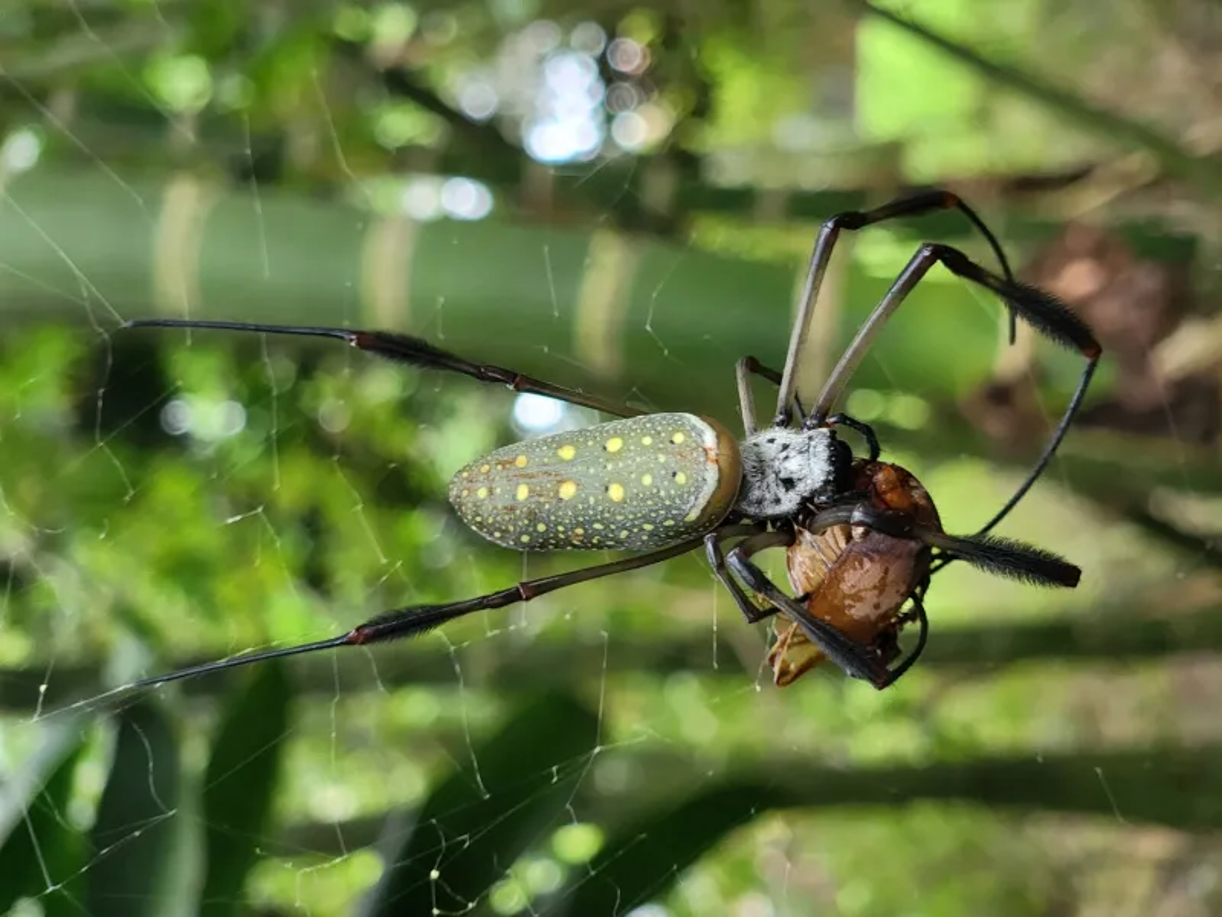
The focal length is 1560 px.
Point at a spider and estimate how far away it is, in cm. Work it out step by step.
Location: (727, 480)
Edges: (147, 679), (1063, 434)
Apparent span = sqrt((1063 - 147)^2 + (679 - 434)^2) = 948 px
Physical span ≈ 8.3 cm
Distance = focal length * physical span / apparent span = 1560 * 8.3 / 948 = 13.7 cm
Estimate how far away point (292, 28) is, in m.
0.179
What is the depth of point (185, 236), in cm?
15.3
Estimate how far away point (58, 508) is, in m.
0.183
